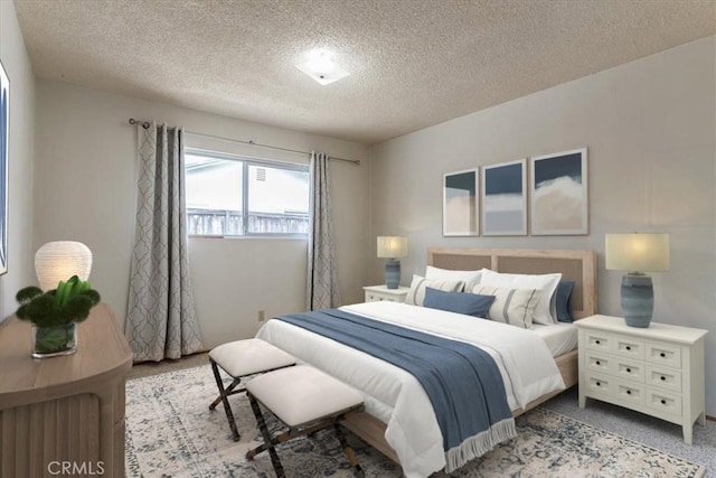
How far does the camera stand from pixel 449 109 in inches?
151

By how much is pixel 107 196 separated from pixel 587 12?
4.09 m

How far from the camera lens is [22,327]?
156cm

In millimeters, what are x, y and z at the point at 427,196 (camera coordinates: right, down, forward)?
(864, -525, 4469)

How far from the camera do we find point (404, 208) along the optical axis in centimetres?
479

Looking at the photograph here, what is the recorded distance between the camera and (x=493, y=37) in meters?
2.47

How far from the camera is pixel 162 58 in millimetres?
2770

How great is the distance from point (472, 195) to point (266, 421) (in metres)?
2.93

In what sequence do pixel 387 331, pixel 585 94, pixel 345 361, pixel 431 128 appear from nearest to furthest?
pixel 345 361 < pixel 387 331 < pixel 585 94 < pixel 431 128

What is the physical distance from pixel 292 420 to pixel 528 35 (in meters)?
2.75

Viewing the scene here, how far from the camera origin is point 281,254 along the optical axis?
4539 millimetres

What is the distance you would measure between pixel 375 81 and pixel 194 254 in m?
2.58

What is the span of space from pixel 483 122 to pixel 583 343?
7.73 feet

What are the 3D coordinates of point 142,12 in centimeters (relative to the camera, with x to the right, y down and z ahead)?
(-132, -138, 222)

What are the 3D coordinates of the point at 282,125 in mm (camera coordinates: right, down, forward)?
(-929, -1390, 4449)

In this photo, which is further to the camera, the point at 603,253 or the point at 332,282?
the point at 332,282

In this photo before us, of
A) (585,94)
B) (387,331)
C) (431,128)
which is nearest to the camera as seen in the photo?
(387,331)

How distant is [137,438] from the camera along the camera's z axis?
2230mm

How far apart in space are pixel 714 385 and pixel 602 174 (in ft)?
5.46

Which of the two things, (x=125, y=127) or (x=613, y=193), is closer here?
(x=613, y=193)

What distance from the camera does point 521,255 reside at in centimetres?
342

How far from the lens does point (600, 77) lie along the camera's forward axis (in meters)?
2.98

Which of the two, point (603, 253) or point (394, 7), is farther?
point (603, 253)
